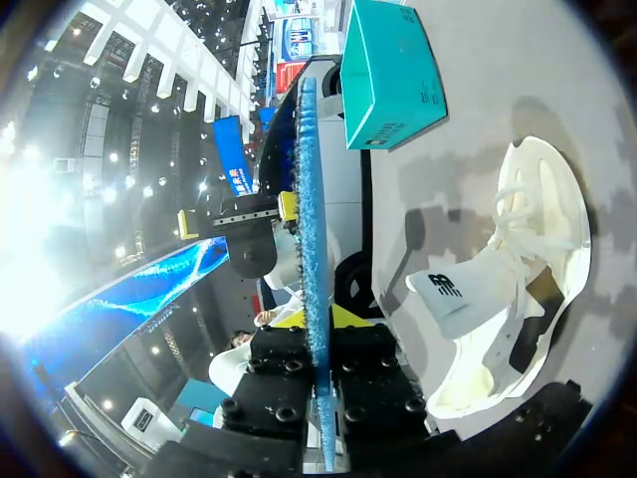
[request] Which of these two is further from the camera: point (374, 253), point (291, 205)? Use a full sentence.
[reply] Comparing point (291, 205) and point (374, 253), the more distant object is point (374, 253).
[request] For this image, is point (408, 160) less than 90 cm away from the camera? (Y/N)
[reply] Y
[request] ok so point (436, 287) and point (380, 260), which one is further away from the camera in this shot
Use a full sentence.
[reply] Of the two, point (436, 287) and point (380, 260), the farther is point (380, 260).
[request] What is the distance between the camera and point (219, 339)? Use a full sentence.
[reply] Measured from the camera, point (219, 339) is 637 cm away.
[request] If I drew a straight line from point (436, 287) to point (408, 160), how long would it be? Use a full sentence.
[reply] The 3D distance between point (436, 287) and point (408, 160) comes to 47 cm.
[request] Distance of point (385, 68) from the lens? Use a full sentence.
[reply] Point (385, 68) has a depth from the camera of 26 cm.
